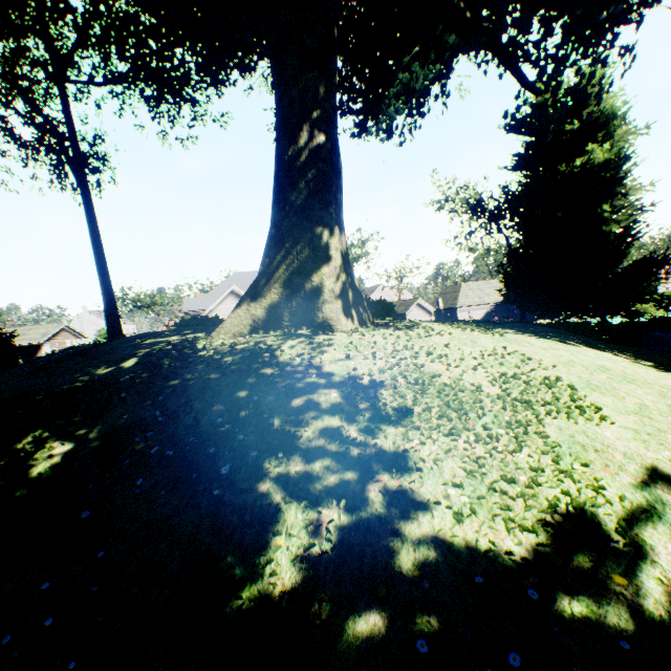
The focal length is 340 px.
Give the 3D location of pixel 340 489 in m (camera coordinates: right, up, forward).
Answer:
(0.06, -1.82, 3.98)

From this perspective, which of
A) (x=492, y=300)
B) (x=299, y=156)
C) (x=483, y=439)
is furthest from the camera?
(x=492, y=300)

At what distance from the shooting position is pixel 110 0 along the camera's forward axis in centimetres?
1290

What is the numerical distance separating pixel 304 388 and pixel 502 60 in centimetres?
1231

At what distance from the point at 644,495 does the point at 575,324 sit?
25434 millimetres

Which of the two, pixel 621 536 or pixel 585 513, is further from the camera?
pixel 585 513

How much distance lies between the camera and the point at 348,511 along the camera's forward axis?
3.71m

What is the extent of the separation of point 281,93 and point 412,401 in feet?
27.4

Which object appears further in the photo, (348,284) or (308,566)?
(348,284)

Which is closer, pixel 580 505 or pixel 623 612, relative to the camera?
pixel 623 612

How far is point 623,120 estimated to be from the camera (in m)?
27.5

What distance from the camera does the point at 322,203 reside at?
8539 millimetres

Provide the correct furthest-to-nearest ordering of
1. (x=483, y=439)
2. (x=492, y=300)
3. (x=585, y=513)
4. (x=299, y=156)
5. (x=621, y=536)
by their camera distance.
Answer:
(x=492, y=300) → (x=299, y=156) → (x=483, y=439) → (x=585, y=513) → (x=621, y=536)

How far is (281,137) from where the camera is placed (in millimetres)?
8578

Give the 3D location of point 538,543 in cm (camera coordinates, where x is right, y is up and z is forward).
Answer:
(189, -193, 312)

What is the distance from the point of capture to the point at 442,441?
4.48m

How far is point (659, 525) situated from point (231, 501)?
4.41 meters

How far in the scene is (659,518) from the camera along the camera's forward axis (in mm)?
3221

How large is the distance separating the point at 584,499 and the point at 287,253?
7479mm

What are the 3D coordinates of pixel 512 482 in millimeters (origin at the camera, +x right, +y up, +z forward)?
(1989, -1658, 3777)

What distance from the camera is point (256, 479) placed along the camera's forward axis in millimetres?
4266

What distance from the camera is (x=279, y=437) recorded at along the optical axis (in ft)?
15.7

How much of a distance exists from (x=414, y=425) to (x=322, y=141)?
7389 millimetres
